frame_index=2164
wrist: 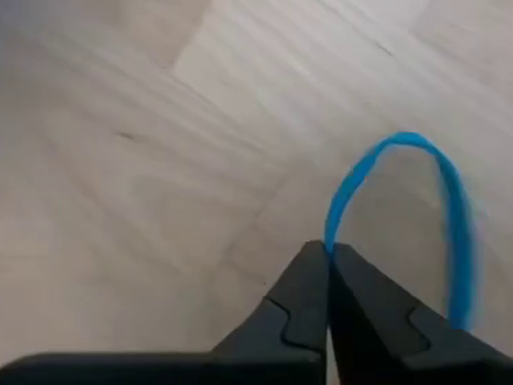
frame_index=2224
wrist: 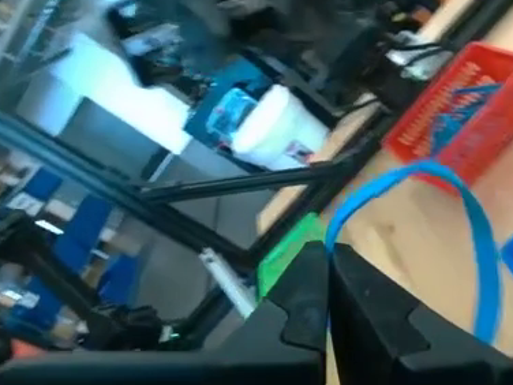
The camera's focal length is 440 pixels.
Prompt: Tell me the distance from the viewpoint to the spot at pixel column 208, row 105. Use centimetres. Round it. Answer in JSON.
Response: {"value_cm": 277}

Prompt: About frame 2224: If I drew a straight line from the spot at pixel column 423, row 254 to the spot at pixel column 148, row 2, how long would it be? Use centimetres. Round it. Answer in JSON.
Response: {"value_cm": 34}

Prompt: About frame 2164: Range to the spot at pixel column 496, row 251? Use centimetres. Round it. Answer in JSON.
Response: {"value_cm": 11}

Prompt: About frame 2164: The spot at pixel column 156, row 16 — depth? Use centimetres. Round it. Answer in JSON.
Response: {"value_cm": 13}

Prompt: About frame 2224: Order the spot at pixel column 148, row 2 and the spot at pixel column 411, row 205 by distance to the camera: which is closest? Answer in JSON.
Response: {"value": "spot at pixel column 148, row 2"}

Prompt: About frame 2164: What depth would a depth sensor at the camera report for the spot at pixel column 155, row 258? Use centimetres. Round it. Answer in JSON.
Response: {"value_cm": 14}

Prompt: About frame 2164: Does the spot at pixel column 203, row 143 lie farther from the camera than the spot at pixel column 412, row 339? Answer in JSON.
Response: {"value": true}

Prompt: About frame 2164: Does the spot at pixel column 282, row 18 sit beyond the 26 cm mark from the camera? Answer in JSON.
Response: {"value": false}

